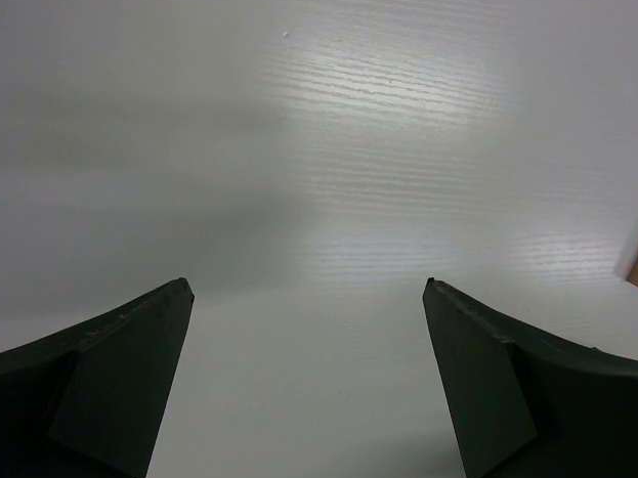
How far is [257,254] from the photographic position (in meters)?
0.23

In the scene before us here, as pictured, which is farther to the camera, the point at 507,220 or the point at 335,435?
the point at 335,435

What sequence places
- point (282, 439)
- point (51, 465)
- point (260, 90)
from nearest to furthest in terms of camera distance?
point (51, 465), point (260, 90), point (282, 439)

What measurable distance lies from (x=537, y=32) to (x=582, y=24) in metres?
0.03

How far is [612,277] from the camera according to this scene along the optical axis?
30.3cm

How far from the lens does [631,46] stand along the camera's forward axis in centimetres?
23.1

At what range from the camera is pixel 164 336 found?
125mm

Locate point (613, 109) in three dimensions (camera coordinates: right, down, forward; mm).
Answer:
(183, -81, 245)

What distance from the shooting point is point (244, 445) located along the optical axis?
0.924 ft

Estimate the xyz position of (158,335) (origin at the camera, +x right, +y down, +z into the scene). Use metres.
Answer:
(-0.048, 0.029, 0.120)

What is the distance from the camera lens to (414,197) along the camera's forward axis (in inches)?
9.31

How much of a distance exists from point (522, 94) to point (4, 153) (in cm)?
26.7

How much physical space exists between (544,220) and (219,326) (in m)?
0.22

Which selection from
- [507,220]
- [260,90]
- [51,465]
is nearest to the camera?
[51,465]

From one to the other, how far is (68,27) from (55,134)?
0.05 meters

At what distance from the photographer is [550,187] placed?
0.842 feet

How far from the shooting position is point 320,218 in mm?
228

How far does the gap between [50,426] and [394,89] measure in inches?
7.79

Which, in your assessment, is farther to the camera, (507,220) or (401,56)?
(507,220)

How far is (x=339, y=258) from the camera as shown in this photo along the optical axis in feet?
0.79

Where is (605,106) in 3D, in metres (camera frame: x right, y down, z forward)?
(0.177, -0.081, 0.243)

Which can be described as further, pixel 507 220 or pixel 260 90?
pixel 507 220

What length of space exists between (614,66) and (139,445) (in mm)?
301
